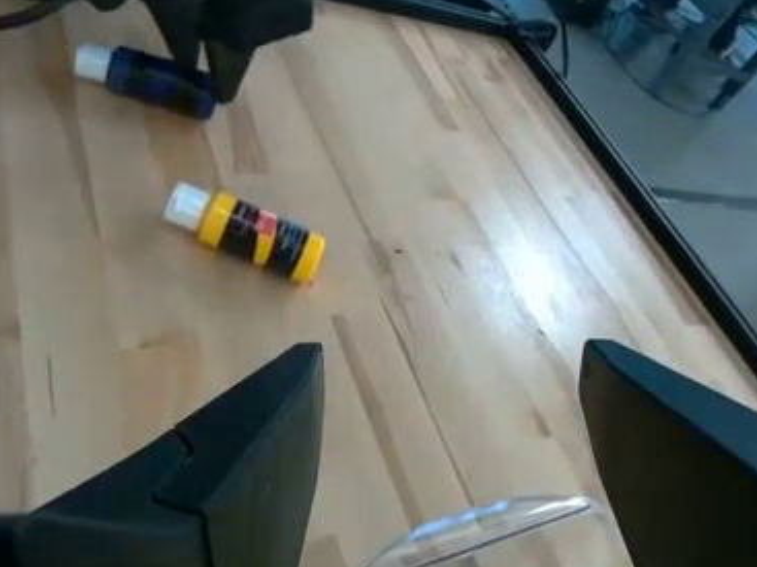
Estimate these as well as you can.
Input: If a marble started at the yellow bottle at pixel column 236, row 227 and rolled straight toward the left edge of the photo, would it cross the photo's centre line? Format: JSON
Output: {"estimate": "no"}
Input: If I draw an arrow from the yellow bottle at pixel column 236, row 227 to the gripper, does it point left or right? Format: JSON
Output: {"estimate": "right"}
